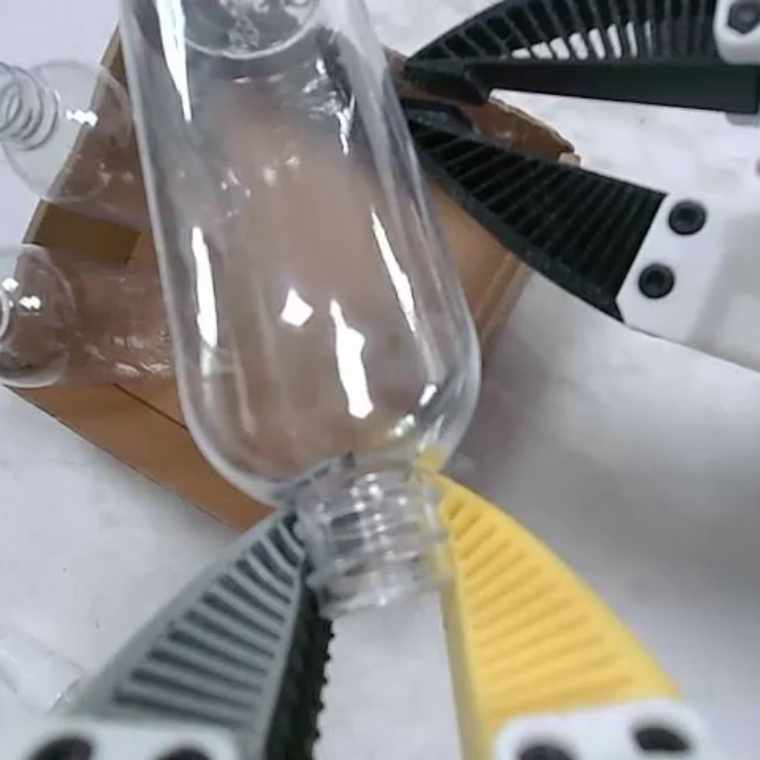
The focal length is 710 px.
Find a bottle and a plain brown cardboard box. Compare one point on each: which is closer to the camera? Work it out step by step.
Bottle: at (59, 114), depth ≈ 20.2 cm
Plain brown cardboard box: at (132, 420), depth ≈ 28.7 cm
Depths: 20.2 < 28.7
Closer: bottle
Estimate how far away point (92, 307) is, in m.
0.238
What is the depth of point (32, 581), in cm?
32.3
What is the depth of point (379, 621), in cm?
27.8
